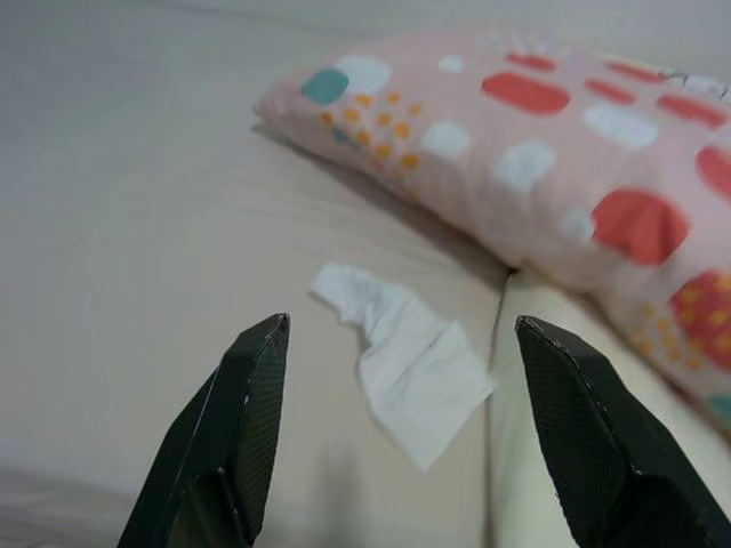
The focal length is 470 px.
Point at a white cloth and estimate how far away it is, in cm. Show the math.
Position in the image: (425, 379)
Edge pixels: (357, 268), (455, 434)
Size in the image = sqrt((455 - 357)**2 + (434 - 268)**2) = 193 px
True size ~ 15.2 cm
Depth = focal length * true size / size in the image = 470 * 15.2 / 193 = 37.0 cm
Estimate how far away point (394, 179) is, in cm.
44.9
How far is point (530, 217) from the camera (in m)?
0.368
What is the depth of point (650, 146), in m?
0.356
